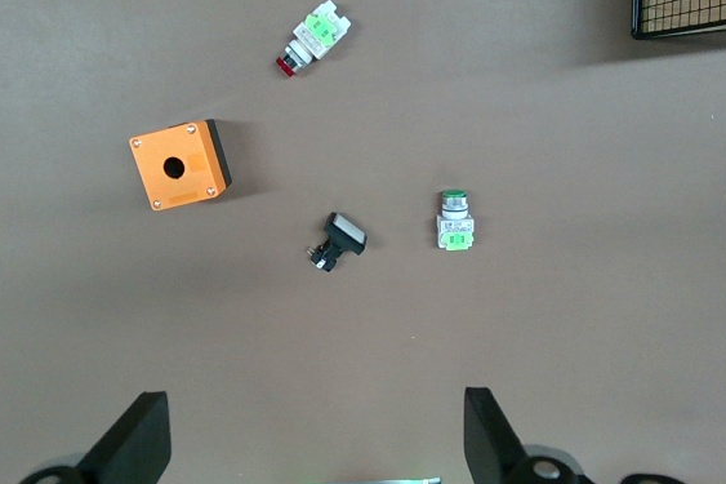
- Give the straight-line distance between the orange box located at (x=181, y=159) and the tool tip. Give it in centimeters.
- The fingertips are 38.7 centimeters from the orange box.
